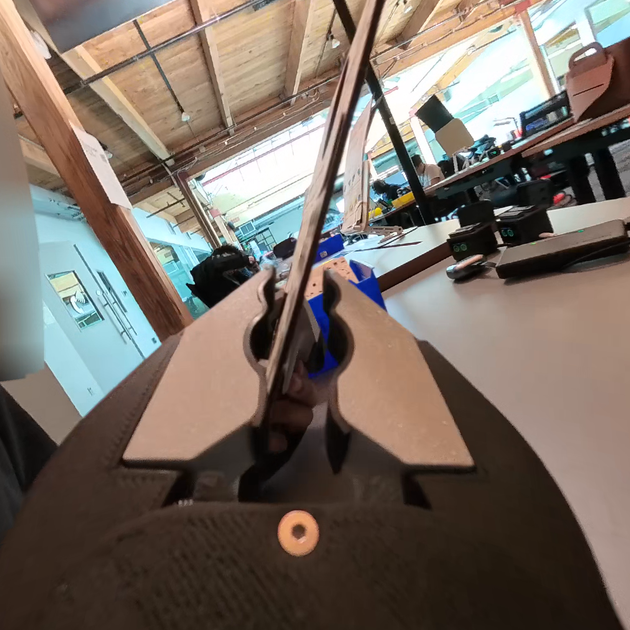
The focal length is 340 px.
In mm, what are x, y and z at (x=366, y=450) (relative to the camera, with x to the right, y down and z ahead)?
(10, 27, 70)

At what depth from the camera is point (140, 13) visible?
1826 mm

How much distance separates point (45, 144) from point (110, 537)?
220.8 centimetres

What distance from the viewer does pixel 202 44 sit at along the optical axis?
12.255 ft

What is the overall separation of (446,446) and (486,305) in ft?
1.320

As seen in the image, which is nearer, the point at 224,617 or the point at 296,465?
the point at 224,617

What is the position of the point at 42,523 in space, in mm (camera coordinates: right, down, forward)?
(-44, 33, 54)

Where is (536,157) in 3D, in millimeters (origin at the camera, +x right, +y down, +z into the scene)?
(1391, -999, 2151)

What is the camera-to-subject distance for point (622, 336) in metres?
0.267

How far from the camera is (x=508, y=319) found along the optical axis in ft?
1.204

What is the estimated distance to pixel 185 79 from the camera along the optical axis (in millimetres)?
4183

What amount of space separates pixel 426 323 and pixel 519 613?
43.0 centimetres

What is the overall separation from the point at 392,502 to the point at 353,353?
0.124 feet

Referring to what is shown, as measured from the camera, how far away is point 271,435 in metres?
0.269

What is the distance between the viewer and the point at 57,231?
15.019 ft

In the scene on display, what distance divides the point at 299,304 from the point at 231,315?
31mm

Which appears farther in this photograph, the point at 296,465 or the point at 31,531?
the point at 296,465

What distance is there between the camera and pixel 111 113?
4054mm

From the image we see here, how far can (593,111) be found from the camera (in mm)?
1716

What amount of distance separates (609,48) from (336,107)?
2239mm
